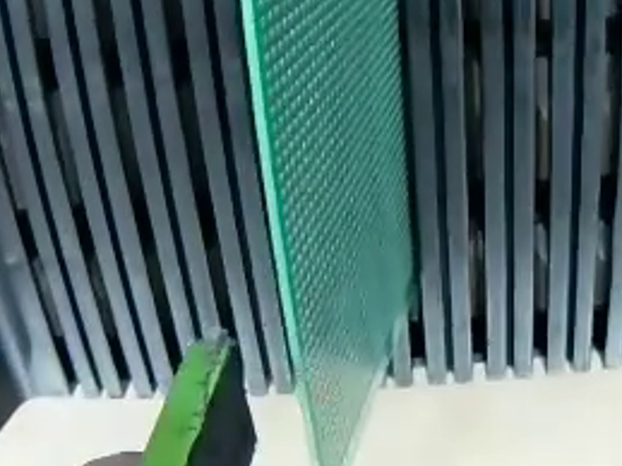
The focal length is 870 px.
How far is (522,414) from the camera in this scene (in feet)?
0.835

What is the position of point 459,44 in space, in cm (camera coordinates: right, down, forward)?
(3.2, -4.0, 18.2)

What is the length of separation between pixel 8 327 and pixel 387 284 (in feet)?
0.347

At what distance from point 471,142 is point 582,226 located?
0.035m

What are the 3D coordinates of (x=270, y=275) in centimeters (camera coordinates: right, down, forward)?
(-1.0, 1.0, 21.5)

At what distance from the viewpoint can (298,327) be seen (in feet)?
0.431

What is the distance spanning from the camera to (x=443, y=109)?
0.191 m

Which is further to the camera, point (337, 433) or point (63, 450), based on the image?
point (63, 450)

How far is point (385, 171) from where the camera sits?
0.179 meters

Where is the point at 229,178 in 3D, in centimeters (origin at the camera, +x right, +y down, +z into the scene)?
(-1.9, -1.2, 20.2)

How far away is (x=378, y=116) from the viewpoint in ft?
0.559

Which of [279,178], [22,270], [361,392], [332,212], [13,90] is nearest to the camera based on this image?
[279,178]

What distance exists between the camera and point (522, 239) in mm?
206

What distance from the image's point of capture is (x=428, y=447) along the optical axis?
0.263m

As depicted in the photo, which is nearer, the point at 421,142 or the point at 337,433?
the point at 337,433

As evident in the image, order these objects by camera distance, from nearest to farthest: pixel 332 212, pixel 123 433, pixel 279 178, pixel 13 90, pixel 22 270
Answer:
pixel 279 178, pixel 332 212, pixel 13 90, pixel 22 270, pixel 123 433

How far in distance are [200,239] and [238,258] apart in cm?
1.0

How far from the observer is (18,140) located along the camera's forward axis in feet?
0.649

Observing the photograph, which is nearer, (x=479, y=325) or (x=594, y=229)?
(x=594, y=229)

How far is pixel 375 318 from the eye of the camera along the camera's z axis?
0.585 feet

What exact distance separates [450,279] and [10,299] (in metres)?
0.114

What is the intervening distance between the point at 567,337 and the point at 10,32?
158 millimetres

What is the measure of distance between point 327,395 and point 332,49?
0.190 ft
